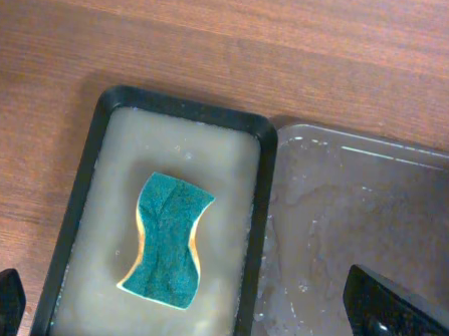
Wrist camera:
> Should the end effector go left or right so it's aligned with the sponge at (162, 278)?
left
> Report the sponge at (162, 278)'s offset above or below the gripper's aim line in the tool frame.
down by 13.7 centimeters
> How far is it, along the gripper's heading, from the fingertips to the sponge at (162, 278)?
roughly 14.2 centimeters
